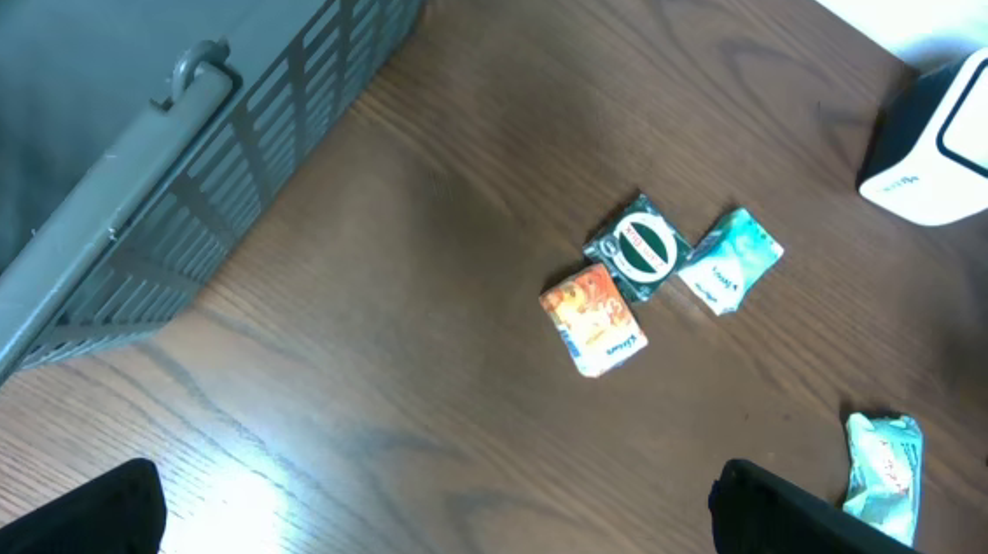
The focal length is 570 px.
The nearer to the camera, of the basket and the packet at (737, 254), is the basket.
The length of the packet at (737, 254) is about 75 millimeters.
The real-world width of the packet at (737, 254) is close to 50 millimeters.
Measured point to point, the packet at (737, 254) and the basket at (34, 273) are 460 millimeters apart.
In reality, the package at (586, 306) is 54 millimeters wide.
